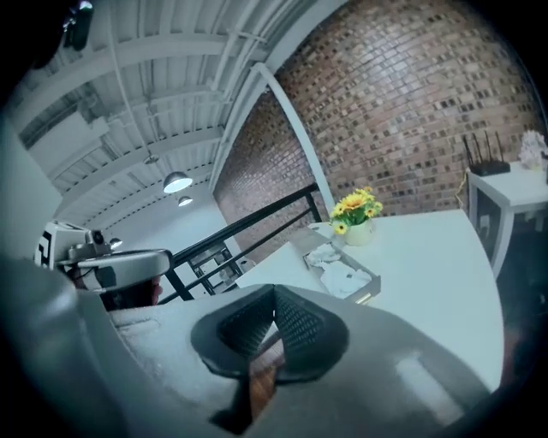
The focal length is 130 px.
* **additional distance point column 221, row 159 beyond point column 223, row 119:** 0.81 m
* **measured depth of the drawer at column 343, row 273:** 0.32 m
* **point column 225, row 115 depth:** 2.04 m
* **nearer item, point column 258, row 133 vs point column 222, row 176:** point column 258, row 133
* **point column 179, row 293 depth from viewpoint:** 0.65 m
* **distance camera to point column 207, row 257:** 4.95 m
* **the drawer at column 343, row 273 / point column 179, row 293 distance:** 0.93 m
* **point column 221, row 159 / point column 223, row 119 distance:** 1.01 m
